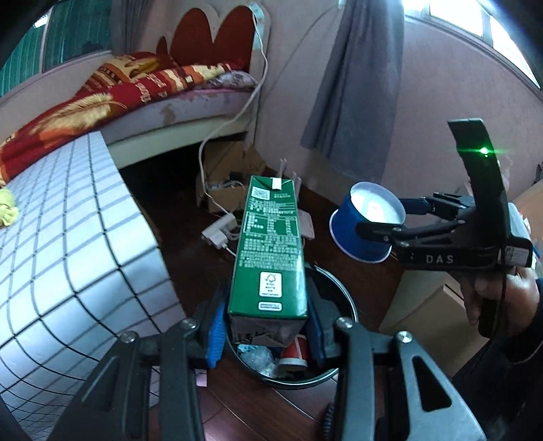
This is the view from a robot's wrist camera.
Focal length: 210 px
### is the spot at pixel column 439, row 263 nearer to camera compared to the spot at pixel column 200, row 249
Yes.

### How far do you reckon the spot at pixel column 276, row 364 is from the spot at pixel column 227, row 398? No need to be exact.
151 millimetres.

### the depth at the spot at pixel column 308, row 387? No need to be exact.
229 millimetres.

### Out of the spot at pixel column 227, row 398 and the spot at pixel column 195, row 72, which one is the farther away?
The spot at pixel column 195, row 72.

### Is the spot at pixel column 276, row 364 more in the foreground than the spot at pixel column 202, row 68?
Yes.

